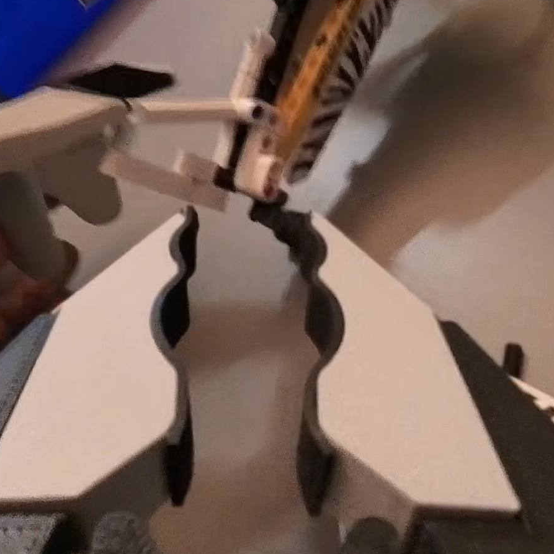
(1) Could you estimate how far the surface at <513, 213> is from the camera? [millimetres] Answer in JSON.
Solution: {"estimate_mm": 170}
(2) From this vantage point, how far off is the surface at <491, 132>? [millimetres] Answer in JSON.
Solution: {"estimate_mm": 190}
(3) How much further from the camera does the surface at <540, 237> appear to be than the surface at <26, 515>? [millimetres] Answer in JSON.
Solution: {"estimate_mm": 101}
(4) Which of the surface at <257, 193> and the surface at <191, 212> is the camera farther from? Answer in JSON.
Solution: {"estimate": "surface at <257, 193>"}
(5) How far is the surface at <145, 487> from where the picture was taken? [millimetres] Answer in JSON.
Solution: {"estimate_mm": 70}
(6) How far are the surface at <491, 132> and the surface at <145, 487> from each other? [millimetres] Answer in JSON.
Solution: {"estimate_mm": 176}
